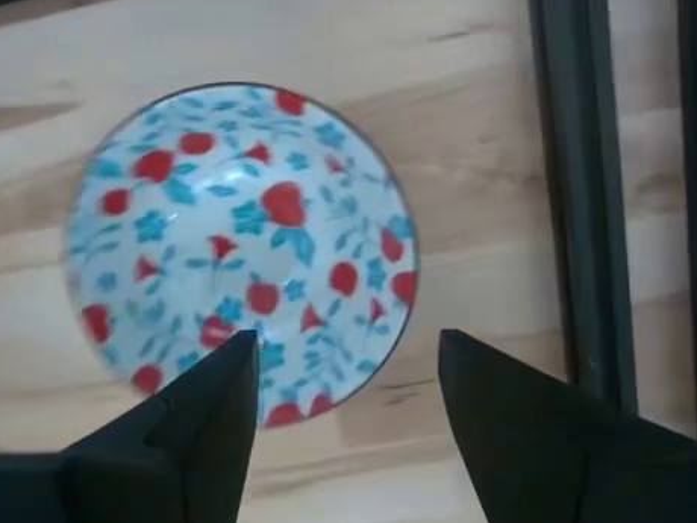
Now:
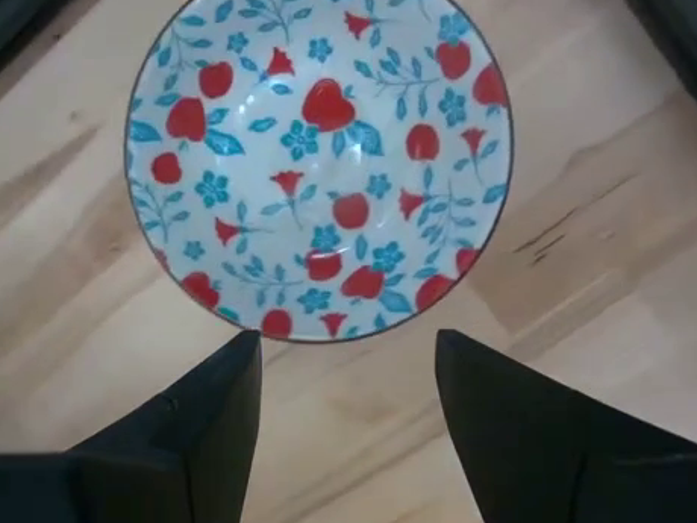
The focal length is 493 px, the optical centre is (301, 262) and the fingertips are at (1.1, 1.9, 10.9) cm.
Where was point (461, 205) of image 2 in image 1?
[342, 354]
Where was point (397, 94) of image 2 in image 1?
[344, 229]
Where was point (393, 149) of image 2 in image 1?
[319, 267]
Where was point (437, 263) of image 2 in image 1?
[300, 391]
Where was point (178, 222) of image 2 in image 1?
[103, 251]
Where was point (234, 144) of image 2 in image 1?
[188, 195]
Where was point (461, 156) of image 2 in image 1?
[363, 314]
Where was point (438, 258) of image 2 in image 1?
[303, 388]
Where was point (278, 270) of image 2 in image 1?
[175, 322]
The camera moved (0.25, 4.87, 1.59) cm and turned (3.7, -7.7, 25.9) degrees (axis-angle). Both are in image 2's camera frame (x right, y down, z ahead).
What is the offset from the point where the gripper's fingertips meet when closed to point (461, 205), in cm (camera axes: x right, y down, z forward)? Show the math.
Match in image 1: (342, 354)
Lens distortion: small
Without the rotation = (342, 354) rotated by (-3.7, 7.7, -25.9) degrees = (454, 346)
Disparity in y = 346 - 205 = 141 px
Pixels from centre = 346 - 262 = 84 px
Depth = (focal length * move down - pixels from centre * move ahead) / disparity = (493 * 4.87 - 84 * 1.59) / 141 = (2400.91 - 133.56) / 141 = 2267.35 / 141 = 16.1 cm
Right of the camera = (x - centre x) * depth / focal length = (461 - 301) * 16.1 / 493 = 5.2 cm
Down from the camera = (y - centre y) * depth / focal length = (205 - 262) * 16.1 / 493 = -1.9 cm
From the fingertips = (right, down, depth) - fingertips = (5.2, -1.9, 16.1) - (1.1, 1.9, 10.9) = (4.1, -3.8, 5.2) cm
Would the fingertips close on that exact spot? no
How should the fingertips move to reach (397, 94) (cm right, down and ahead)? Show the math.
Match in image 1: (344, 229)
Lens distortion: small
Without the rotation = (344, 229) rotated by (-3.7, 7.7, -25.9) degrees = (397, 229)
Disparity in y = 229 - 94 = 135 px
Pixels from centre = 229 - 262 = -33 px
Depth = (focal length * move down - pixels from centre * move ahead) / disparity = (493 * 4.87 - (-33) * 1.59) / 135 = (2400.91 - (-52.47)) / 135 = 2453.38 / 135 = 18.2 cm
Right of the camera = (x - centre x) * depth / focal length = (397 - 301) * 18.2 / 493 = 3.5 cm
Down from the camera = (y - centre y) * depth / focal length = (94 - 262) * 18.2 / 493 = -6.2 cm
From the fingertips = (right, down, depth) - fingertips = (3.5, -6.2, 18.2) - (1.1, 1.9, 10.9) = (2.4, -8.1, 7.3) cm
Would the fingertips close on that exact spot? no
